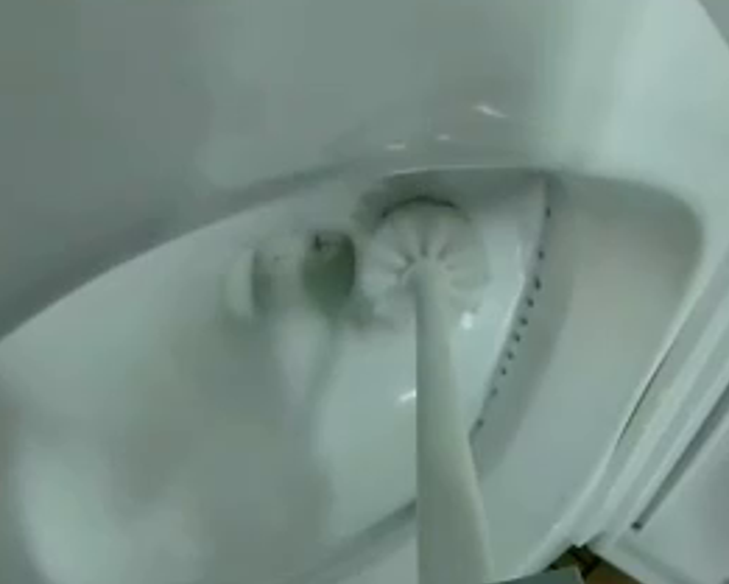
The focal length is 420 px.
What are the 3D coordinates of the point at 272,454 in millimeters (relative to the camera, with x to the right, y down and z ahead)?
(-74, 118, 312)

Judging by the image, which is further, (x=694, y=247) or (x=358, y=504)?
(x=358, y=504)

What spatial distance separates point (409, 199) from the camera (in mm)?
253

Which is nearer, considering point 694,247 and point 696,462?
point 694,247

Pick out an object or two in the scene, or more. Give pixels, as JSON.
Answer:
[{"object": "bowl", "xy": [62, 521]}, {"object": "brush", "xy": [420, 247]}]

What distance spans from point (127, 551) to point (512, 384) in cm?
31.0

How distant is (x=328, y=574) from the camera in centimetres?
25.4

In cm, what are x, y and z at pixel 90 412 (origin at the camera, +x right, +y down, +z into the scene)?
(-16.4, 5.7, 23.6)

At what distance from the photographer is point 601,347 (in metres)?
0.27

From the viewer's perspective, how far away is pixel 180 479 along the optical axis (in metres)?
0.27

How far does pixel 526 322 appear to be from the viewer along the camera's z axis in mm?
334

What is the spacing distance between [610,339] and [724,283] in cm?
8.5

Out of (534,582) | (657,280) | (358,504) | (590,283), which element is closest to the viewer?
(534,582)

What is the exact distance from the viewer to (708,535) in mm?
255

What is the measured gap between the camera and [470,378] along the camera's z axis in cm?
36.1

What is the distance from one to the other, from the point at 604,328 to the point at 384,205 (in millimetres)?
166

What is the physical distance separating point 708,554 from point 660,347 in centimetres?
24.0

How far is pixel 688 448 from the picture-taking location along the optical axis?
0.28 m
